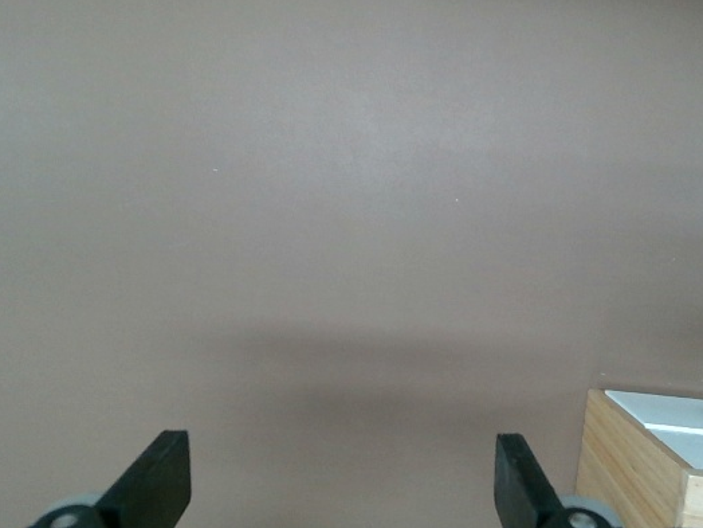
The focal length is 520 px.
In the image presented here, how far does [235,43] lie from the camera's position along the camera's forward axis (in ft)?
1.911

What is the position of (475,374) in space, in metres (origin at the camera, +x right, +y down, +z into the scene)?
(0.145, 0.128, 0.603)

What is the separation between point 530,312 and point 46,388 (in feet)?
1.904

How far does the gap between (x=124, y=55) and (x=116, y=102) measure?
0.054m

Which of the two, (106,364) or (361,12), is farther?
(106,364)

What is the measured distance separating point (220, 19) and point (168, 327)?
357 mm

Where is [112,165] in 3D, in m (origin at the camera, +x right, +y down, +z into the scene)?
(-0.276, -0.113, 0.608)

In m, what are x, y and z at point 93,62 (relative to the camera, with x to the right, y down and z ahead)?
(-0.294, -0.229, 0.596)

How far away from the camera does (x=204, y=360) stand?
62.3 centimetres

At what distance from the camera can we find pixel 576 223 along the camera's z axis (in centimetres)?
57.9

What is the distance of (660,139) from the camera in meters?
0.562

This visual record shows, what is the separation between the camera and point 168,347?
24.55 inches

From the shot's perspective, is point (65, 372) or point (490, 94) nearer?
point (490, 94)

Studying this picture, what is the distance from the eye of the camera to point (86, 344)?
631mm

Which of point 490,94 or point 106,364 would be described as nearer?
point 490,94

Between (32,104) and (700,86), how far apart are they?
2.492ft

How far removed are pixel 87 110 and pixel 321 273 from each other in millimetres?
326

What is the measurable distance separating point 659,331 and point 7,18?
0.827 meters

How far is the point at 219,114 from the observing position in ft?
1.944

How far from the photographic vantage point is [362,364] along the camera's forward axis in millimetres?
610

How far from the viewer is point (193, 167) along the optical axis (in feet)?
1.971
